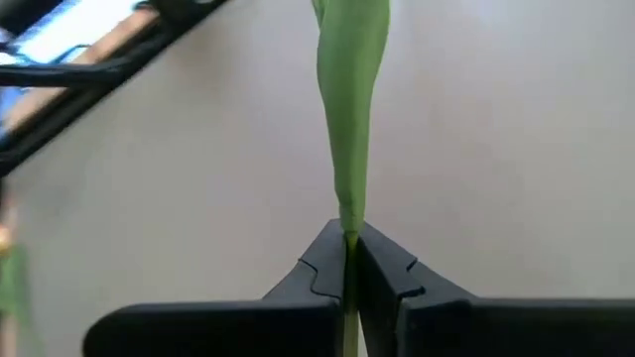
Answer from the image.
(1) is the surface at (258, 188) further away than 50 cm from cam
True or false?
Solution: false
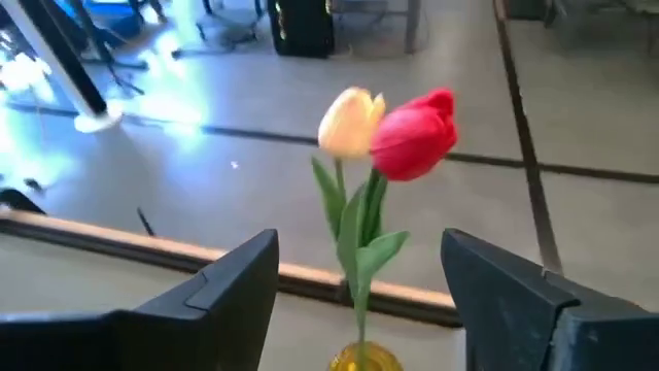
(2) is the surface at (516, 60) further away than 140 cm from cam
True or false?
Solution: true
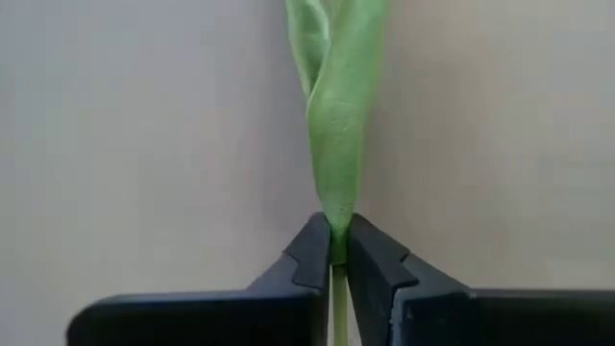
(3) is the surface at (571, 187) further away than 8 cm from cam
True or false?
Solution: true
